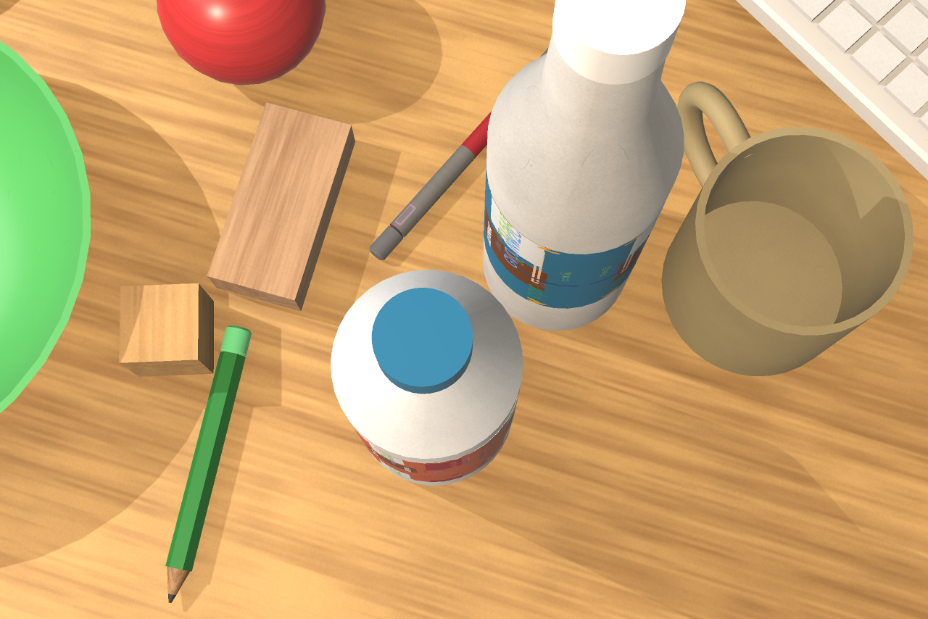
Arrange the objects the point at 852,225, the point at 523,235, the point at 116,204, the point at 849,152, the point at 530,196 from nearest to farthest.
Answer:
the point at 530,196, the point at 523,235, the point at 849,152, the point at 852,225, the point at 116,204

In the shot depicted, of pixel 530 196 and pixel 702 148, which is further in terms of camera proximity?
pixel 702 148

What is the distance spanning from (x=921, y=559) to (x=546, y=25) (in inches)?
10.51

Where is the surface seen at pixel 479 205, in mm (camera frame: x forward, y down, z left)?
(522, -43, -6)

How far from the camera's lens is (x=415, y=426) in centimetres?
39.5

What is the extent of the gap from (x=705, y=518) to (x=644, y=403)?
0.05 meters

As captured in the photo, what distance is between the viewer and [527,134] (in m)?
0.35

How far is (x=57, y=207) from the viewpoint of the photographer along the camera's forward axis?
1.639ft

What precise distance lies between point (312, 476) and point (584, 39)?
0.26m

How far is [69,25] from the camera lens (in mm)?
542

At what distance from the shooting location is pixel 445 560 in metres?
0.49

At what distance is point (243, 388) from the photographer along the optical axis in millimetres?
505

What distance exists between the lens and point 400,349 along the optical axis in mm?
371

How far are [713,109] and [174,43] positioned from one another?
212 millimetres

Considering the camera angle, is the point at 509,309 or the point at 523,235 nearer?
the point at 523,235

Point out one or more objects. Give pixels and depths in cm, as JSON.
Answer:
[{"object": "bottle", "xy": [581, 161], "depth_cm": 34.8}, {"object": "block", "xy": [282, 206], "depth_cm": 50.3}]

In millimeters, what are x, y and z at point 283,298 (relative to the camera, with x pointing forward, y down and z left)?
(496, -4, 71)

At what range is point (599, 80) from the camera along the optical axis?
30.4 cm
